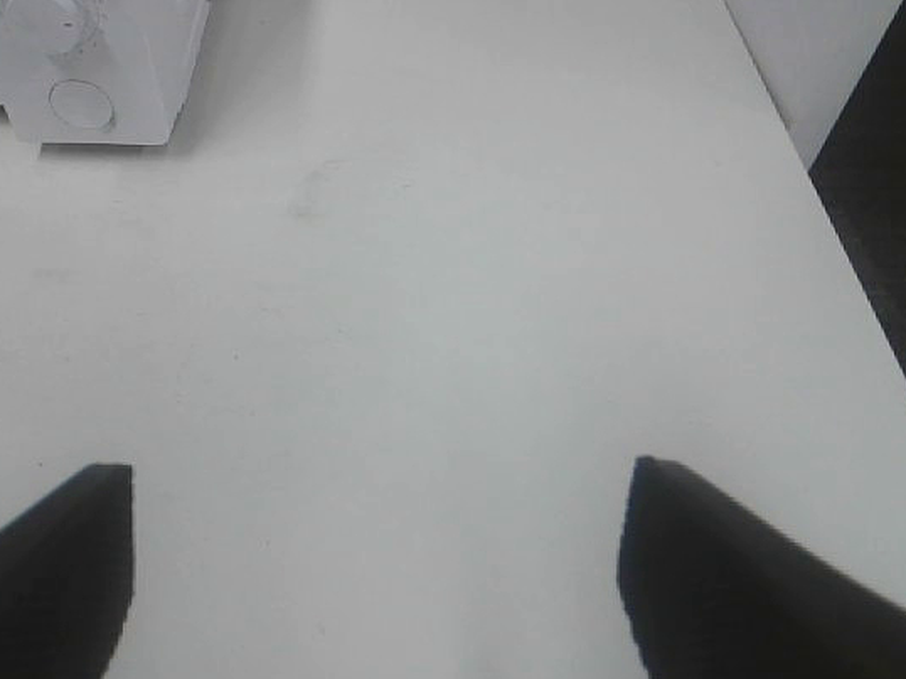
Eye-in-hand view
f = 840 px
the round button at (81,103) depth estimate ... 48.9 cm
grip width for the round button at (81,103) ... 3.5 cm
